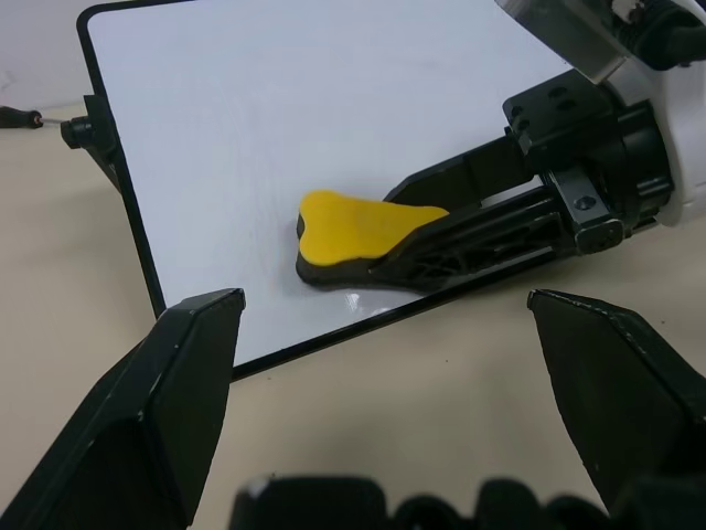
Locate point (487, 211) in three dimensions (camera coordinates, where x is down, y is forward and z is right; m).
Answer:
(-0.019, 0.145, 0.046)

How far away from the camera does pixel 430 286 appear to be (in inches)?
7.02

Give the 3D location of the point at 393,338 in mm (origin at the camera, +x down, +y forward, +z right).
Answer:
(29, 176, 17)

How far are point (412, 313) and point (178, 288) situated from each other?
9.5cm

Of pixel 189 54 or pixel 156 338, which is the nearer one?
pixel 156 338

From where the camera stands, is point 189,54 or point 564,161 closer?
point 564,161

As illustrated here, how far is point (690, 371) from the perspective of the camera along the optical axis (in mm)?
62

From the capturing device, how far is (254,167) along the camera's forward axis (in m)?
0.19

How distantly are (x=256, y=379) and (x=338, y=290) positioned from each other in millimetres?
47

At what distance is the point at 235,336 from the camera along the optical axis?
3.84 inches

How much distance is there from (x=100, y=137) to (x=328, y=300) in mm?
123

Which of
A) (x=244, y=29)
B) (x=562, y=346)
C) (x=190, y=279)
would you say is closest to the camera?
(x=562, y=346)

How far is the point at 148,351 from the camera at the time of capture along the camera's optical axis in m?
0.07

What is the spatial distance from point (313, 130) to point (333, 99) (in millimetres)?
22

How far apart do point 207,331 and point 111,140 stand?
0.15m

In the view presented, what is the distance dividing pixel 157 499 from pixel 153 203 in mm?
143

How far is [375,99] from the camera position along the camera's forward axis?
0.22m

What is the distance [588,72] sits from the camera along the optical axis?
13.0 centimetres

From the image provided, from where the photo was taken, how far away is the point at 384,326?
0.18 metres

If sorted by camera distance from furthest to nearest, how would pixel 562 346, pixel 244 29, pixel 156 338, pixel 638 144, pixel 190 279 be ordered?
pixel 244 29 > pixel 190 279 > pixel 638 144 > pixel 562 346 > pixel 156 338

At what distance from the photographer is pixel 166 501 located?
0.07 meters

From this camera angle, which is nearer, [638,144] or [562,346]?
[562,346]

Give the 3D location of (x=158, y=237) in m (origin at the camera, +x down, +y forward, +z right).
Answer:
(-0.013, 0.177, -0.080)
